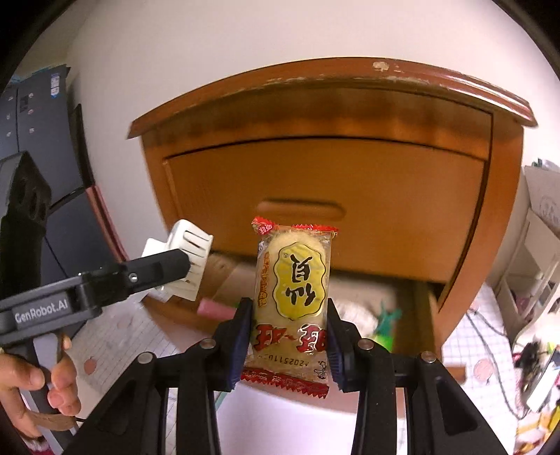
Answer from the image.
Locate a small orange-brown wooden drawer cabinet and estimate the distance from the camera (centimeters). Answer: (350, 182), 18.3 centimetres
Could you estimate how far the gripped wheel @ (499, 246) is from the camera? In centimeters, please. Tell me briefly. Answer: I can't find the gripped wheel in this picture.
Compute the depth of point (199, 162) in camera coordinates. In centimeters, please. Tell me briefly. Answer: Looking through the camera, point (199, 162) is about 22.6 centimetres away.
Give me the depth of point (423, 216). In centimeters, please. Tell me briefly. Answer: The range from the camera to point (423, 216) is 17.1 centimetres.
